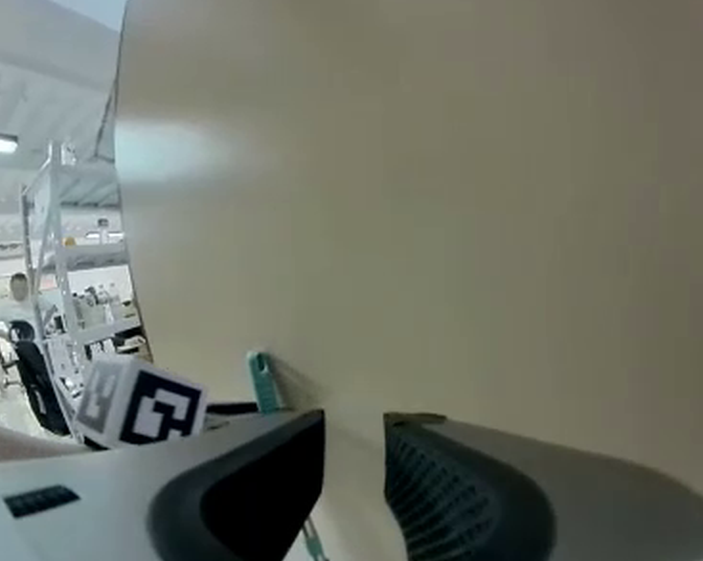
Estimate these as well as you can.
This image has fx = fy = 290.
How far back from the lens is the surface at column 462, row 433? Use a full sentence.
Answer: The surface at column 462, row 433 has a depth from the camera of 8.2 centimetres.
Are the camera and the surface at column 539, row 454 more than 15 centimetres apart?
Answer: no
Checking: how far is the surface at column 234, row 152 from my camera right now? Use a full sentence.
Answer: The surface at column 234, row 152 lies at roughly 28.2 centimetres from the camera.
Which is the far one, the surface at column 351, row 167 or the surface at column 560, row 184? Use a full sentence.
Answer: Between the surface at column 351, row 167 and the surface at column 560, row 184, the greater distance from the camera belongs to the surface at column 351, row 167.
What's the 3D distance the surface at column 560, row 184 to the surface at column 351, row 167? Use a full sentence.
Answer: The estimated distance from the surface at column 351, row 167 to the surface at column 560, row 184 is 15.6 centimetres.
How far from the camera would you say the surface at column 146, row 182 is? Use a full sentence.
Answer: The range from the camera to the surface at column 146, row 182 is 38.0 centimetres.
